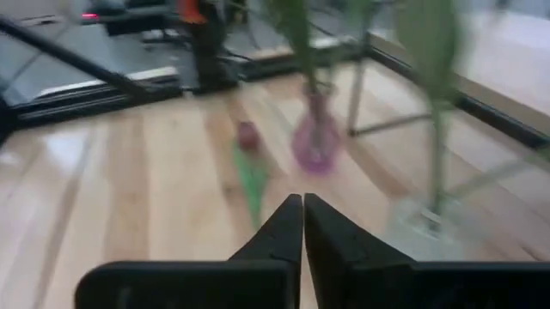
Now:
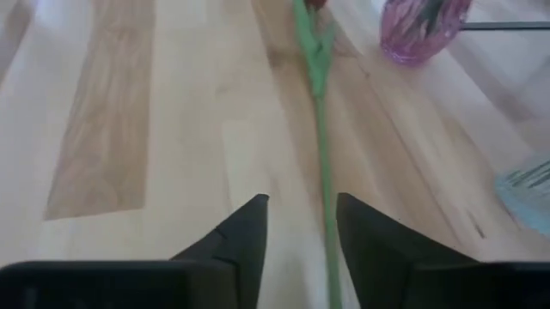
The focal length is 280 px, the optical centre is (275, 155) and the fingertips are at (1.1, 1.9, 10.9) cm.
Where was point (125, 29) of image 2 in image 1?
[132, 194]
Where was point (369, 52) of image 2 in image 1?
[292, 170]
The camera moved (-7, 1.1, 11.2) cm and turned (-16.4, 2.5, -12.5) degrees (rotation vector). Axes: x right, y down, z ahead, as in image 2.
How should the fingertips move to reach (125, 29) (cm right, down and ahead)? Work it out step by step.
In image 1: (132, 194)
Lens distortion: small
Without the rotation = (132, 194) rotated by (16.4, -2.5, 12.5) degrees = (117, 79)
Shift in y = 79 - 29 = 50 px
Pixels from centre = 79 - 155 = -76 px
Depth = (focal length * move down - pixels from centre * move ahead) / shift = (280 * 1.1 - (-76) * 11.2) / 50 = (308 - (-851.2)) / 50 = 1159.2 / 50 = 23.2 cm
Right of the camera: about -12.6 cm
Down from the camera: about -10.6 cm
Offset = (right, down, depth) - fingertips = (-12.6, -10.6, 23.2) - (1.1, 1.9, 10.9) = (-13.7, -12.5, 12.3) cm
If I closed now, would that point be between the fingertips? no
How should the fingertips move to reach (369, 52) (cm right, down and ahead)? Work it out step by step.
In image 1: (292, 170)
Lens distortion: small
Without the rotation = (292, 170) rotated by (16.4, -2.5, 12.5) degrees = (285, 91)
Shift in x = 285 - 369 = -84 px
Pixels from centre = 285 - 275 = 10 px
Depth = (focal length * move right - pixels from centre * move ahead) / shift = (280 * (-7) - 10 * 11.2) / (-84) = (-1960 - 112) / (-84) = -2072 / (-84) = 24.7 cm
Right of the camera = (x - centre x) * depth / focal length = (369 - 275) * 24.7 / 280 = 8.3 cm
Down from the camera = (y - centre y) * depth / focal length = (52 - 155) * 24.7 / 280 = -9.1 cm
Offset = (right, down, depth) - fingertips = (8.3, -9.1, 24.7) - (1.1, 1.9, 10.9) = (7.2, -11.0, 13.8) cm
If I closed now, would that point be between the fingertips? no
